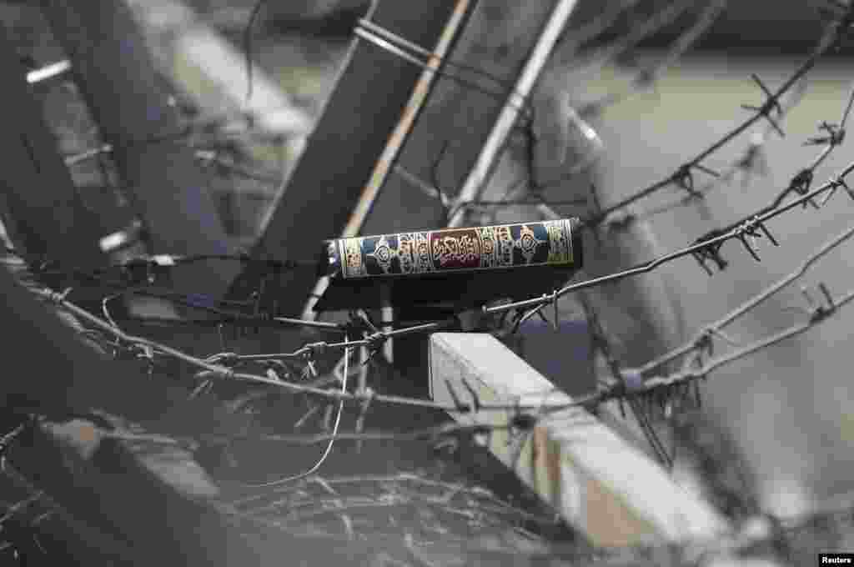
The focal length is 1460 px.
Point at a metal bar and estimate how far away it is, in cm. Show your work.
Position in the image: (568, 451)
Edges: (432, 346), (714, 540)
Size in the image = √((714 − 432)² + (540 − 346)²) = 342 px
True size ≈ 22.3 cm
Distance = focal length × true size / size in the image = 1460 × 22.3 / 342 = 95.2 cm
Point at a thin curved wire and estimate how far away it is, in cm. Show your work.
Position in the image: (328, 445)
Edges: (267, 488), (349, 338)
Size in the image = √((349 − 267)² + (488 − 338)²) = 171 px
True size ≈ 13.4 cm
Distance = focal length × true size / size in the image = 1460 × 13.4 / 171 = 114.4 cm
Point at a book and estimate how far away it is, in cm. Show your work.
Position in the image: (451, 264)
Edges: (323, 275), (579, 252)
Size in the image = √((579 − 323)² + (275 − 252)²) = 257 px
True size ≈ 20.4 cm
Distance = focal length × true size / size in the image = 1460 × 20.4 / 257 = 115.9 cm
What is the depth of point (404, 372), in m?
1.346
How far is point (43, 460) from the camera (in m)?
1.171
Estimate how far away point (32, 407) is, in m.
1.148
